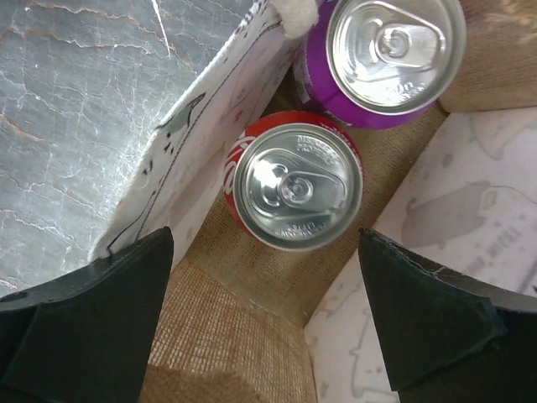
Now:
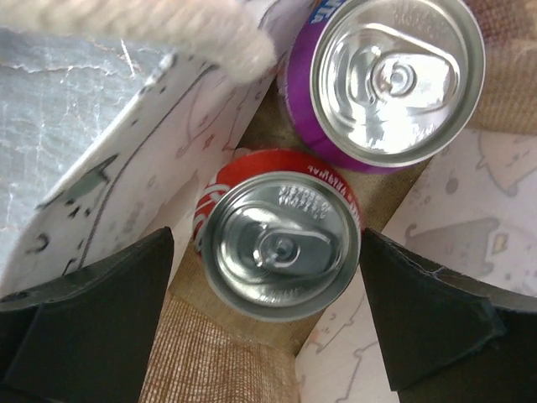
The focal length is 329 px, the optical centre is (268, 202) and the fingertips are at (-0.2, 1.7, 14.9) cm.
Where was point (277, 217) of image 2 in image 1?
[294, 161]
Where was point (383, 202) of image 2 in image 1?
[385, 181]
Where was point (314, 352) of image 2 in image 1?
[324, 317]
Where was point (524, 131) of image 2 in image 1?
[507, 105]
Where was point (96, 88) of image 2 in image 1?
[136, 65]
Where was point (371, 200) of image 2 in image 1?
[374, 179]
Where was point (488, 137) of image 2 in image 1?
[478, 116]
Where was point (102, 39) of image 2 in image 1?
[145, 23]
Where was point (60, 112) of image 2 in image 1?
[103, 83]
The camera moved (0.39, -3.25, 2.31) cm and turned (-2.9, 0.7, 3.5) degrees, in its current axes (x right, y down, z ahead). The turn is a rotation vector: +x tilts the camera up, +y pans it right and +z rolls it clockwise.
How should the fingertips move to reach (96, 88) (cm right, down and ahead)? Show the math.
Match in image 1: (136, 65)
Lens distortion: small
Corrected for the turn = (136, 65) rotated by (2.9, -0.7, -3.5) degrees = (119, 53)
Disparity in y = 53 - 88 = -35 px
Pixels from centre = 53 - 202 = -149 px
Depth = (focal length * move down - pixels from centre * move ahead) / disparity = (329 * (-3.25) - (-149) * 2.31) / (-35) = (-1069.25 - (-344.19)) / (-35) = -725.06 / (-35) = 20.7 cm
Right of the camera = (x - centre x) * depth / focal length = (96 - 268) * 20.7 / 329 = -10.8 cm
Down from the camera = (y - centre y) * depth / focal length = (88 - 202) * 20.7 / 329 = -7.2 cm
Offset = (right, down, depth) - fingertips = (-10.8, -7.2, 20.7) - (-0.2, 1.7, 14.9) = (-10.6, -8.9, 5.8) cm
Is that point where the fingertips would close? no
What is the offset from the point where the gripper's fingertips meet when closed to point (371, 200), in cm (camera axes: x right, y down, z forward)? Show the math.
Match in image 1: (374, 179)
Lens distortion: small
Corrected for the turn = (374, 179) rotated by (2.9, -0.7, -3.5) degrees = (368, 156)
Disparity in y = 156 - 200 = -44 px
Pixels from centre = 156 - 202 = -46 px
Depth = (focal length * move down - pixels from centre * move ahead) / disparity = (329 * (-3.25) - (-46) * 2.31) / (-44) = (-1069.25 - (-106.26)) / (-44) = -962.99 / (-44) = 21.9 cm
Right of the camera = (x - centre x) * depth / focal length = (371 - 268) * 21.9 / 329 = 6.9 cm
Down from the camera = (y - centre y) * depth / focal length = (200 - 202) * 21.9 / 329 = -0.1 cm
Offset = (right, down, depth) - fingertips = (6.9, -0.1, 21.9) - (-0.2, 1.7, 14.9) = (7.1, -1.8, 7.0) cm
Is that point where the fingertips would close? no
